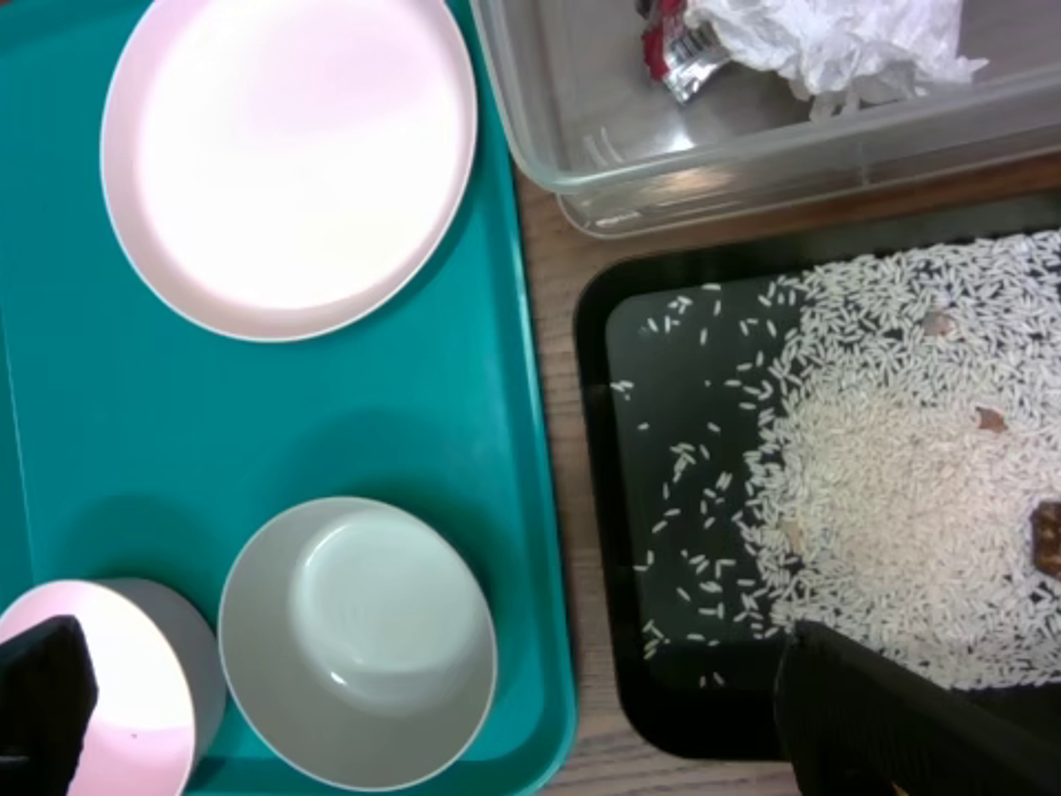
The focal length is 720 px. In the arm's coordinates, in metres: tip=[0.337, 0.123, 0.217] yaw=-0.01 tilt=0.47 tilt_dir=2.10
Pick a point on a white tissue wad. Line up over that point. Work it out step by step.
White tissue wad: pixel (863, 51)
Going straight down, the gripper lands at: (563, 463)
Error right in the image ≈ 0.095 m
Error up in the image ≈ 0.138 m
Image right, in the arm's axes = (cos(yaw), sin(yaw)) = (cos(-0.01), sin(-0.01)) = (1.000, -0.010)
Image up, in the arm's axes = (-sin(yaw), cos(yaw)) = (0.010, 1.000)
Move = error right × image right + error up × image up = 0.095 × (1.000, -0.010) + 0.138 × (0.010, 1.000) = (0.096, 0.137) m
New position = tip + move = (0.337, 0.123) + (0.096, 0.137) = (0.433, 0.260) m
Length of the move = √(0.096² + 0.137²) = 0.167 m
Lined up to begin with (within 0.02 m)? 0.167 ≥ 0.02, so no
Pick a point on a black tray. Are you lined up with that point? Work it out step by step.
Black tray: pixel (706, 721)
Going straight down, the gripper lands at: (563, 463)
Error right in the image ≈ 0.061 m
Error up in the image ≈ -0.105 m
Image right, in the arm's axes = (cos(yaw), sin(yaw)) = (cos(-0.01), sin(-0.01)) = (1.000, -0.010)
Image up, in the arm's axes = (-sin(yaw), cos(yaw)) = (0.010, 1.000)
Move = error right × image right + error up × image up = 0.061 × (1.000, -0.010) + (-0.105) × (0.010, 1.000) = (0.060, -0.106) m
New position = tip + move = (0.337, 0.123) + (0.060, -0.106) = (0.397, 0.017) m
Length of the move = √(0.060² + (-0.106)²) = 0.122 m
Lined up (within 0.02 m)? 0.122 ≥ 0.02, so no
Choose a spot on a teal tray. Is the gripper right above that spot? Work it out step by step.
Teal tray: pixel (160, 430)
Going straight down, the gripper lands at: (563, 463)
Error right in the image ≈ -0.204 m
Error up in the image ≈ 0.008 m
Image right, in the arm's axes = (cos(yaw), sin(yaw)) = (cos(-0.01), sin(-0.01)) = (1.000, -0.010)
Image up, in the arm's axes = (-sin(yaw), cos(yaw)) = (0.010, 1.000)
Move = error right × image right + error up × image up = -0.204 × (1.000, -0.010) + 0.008 × (0.010, 1.000) = (-0.204, 0.010) m
New position = tip + move = (0.337, 0.123) + (-0.204, 0.010) = (0.133, 0.133) m
Length of the move = √((-0.204)² + 0.010²) = 0.204 m
Lined up (within 0.02 m)? 0.204 ≥ 0.02, so no
